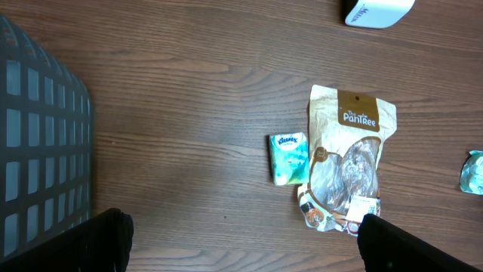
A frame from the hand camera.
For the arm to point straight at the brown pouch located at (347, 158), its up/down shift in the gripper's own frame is 12.3 centimeters down.
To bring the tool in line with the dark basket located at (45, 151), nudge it left.
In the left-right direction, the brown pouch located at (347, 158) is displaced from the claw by 16.1 centimeters right.
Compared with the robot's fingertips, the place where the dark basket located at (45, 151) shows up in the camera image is higher.
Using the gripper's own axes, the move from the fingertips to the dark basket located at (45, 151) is 17.3 centimeters left, 3.3 centimeters down and 11.5 centimeters forward.
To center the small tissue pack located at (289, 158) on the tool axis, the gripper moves 6.8 centimeters right and 11.5 centimeters down.
